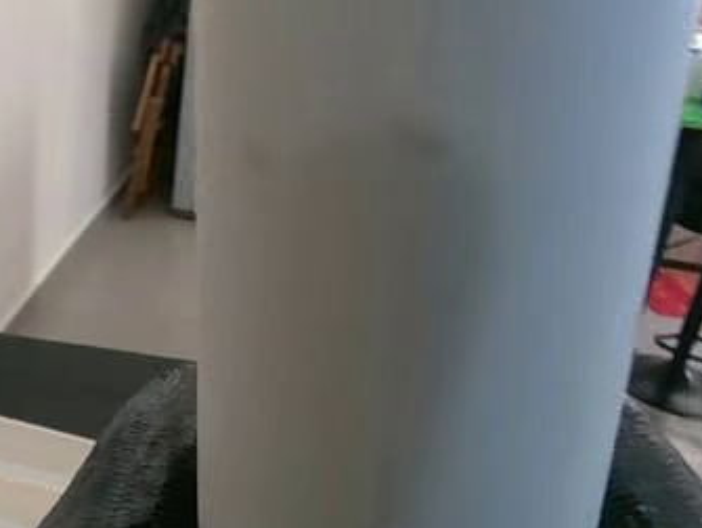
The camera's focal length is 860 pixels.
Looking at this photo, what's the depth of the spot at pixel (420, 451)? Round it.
About 5 cm.

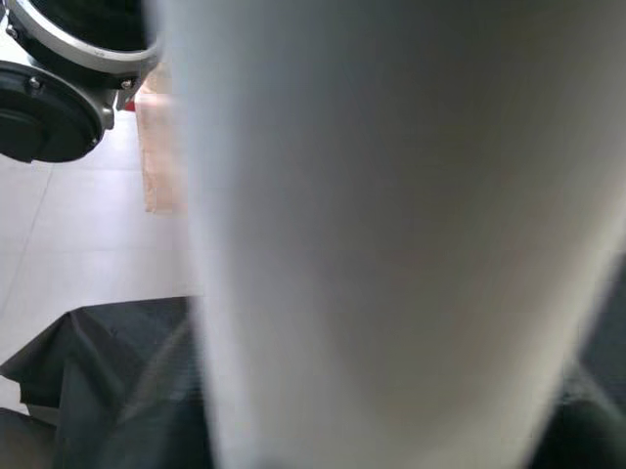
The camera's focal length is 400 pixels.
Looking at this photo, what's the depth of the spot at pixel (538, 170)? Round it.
About 5 cm.

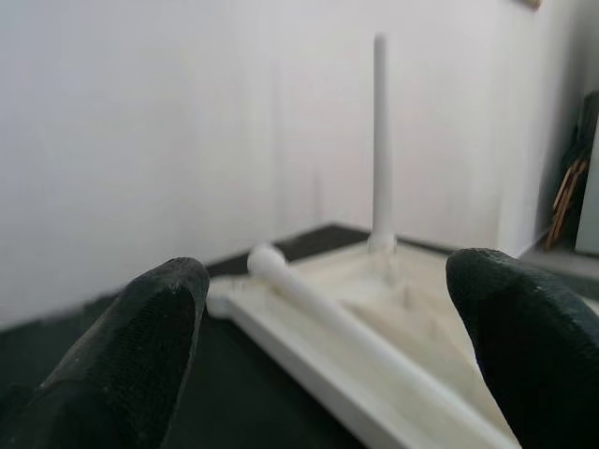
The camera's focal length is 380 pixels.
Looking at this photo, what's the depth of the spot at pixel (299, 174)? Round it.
About 83 cm.

